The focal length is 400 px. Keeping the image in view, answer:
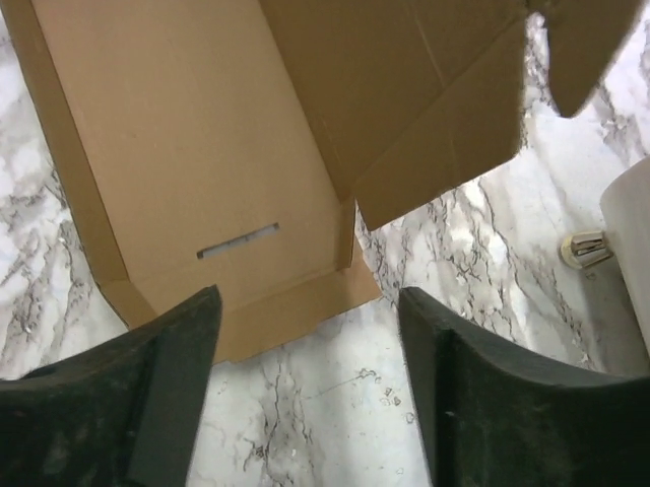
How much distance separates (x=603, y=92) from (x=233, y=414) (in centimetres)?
37.8

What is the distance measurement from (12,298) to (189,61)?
6.64 inches

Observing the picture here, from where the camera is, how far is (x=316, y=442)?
21.9 centimetres

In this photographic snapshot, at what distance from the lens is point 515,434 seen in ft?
0.20

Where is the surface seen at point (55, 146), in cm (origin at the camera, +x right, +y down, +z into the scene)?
(-15.6, -5.7, 22.7)

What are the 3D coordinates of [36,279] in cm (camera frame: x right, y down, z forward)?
(-16.0, 1.9, 21.7)

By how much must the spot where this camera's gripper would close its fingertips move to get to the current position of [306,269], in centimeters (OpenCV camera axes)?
(-0.5, -0.4, 8.3)

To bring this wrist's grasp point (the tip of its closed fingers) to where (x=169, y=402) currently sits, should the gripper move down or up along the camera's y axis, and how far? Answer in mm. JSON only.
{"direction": "down", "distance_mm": 21}

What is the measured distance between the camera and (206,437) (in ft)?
0.69

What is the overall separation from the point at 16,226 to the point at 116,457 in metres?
0.21

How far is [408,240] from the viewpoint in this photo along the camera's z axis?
26.2cm

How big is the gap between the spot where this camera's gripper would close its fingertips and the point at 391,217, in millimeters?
56

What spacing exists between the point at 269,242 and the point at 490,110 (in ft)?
0.50

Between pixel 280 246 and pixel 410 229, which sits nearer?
pixel 280 246

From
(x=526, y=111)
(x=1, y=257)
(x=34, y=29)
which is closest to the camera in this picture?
(x=1, y=257)

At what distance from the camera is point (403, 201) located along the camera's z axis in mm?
166

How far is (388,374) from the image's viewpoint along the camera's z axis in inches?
9.29

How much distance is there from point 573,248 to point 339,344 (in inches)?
6.70

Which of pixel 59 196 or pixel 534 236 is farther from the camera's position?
pixel 534 236

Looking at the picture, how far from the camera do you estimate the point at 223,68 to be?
0.811 ft

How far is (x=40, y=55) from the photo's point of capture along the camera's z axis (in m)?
0.24

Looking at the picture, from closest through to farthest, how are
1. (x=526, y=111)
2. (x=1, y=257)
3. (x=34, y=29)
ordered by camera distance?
(x=1, y=257) → (x=34, y=29) → (x=526, y=111)

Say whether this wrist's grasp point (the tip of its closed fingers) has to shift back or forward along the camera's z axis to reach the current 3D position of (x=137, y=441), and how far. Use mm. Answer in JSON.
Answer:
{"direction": "back", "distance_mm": 66}

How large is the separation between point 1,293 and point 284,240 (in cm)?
15.4

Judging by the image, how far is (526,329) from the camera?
10.23 inches

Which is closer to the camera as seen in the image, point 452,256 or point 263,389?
point 263,389

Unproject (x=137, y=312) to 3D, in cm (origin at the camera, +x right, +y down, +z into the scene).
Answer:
(-10.0, 3.6, 21.0)
